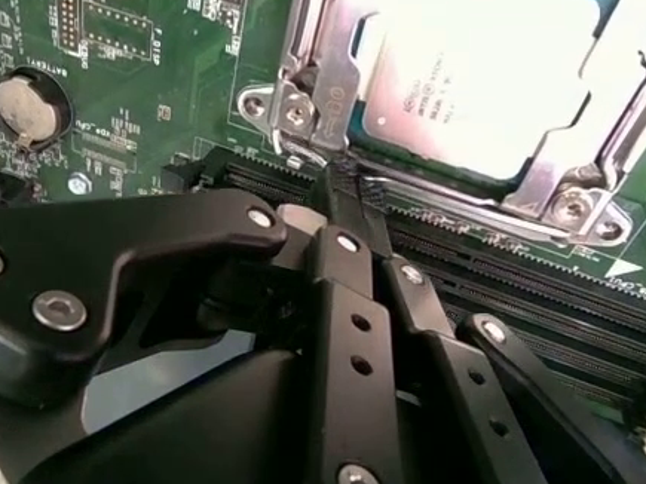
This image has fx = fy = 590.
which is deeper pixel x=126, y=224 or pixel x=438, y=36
The farther one is pixel x=438, y=36.
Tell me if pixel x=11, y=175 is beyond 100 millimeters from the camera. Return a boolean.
true
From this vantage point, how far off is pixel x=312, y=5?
Pixel x=312, y=5 sits about 129 millimeters away.
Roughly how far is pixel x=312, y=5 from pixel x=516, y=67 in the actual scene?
That's roughly 45 millimeters.
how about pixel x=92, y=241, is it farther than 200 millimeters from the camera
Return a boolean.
false
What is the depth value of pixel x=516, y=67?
About 123 millimeters from the camera.
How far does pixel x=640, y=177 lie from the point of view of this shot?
Maybe 138 millimeters.
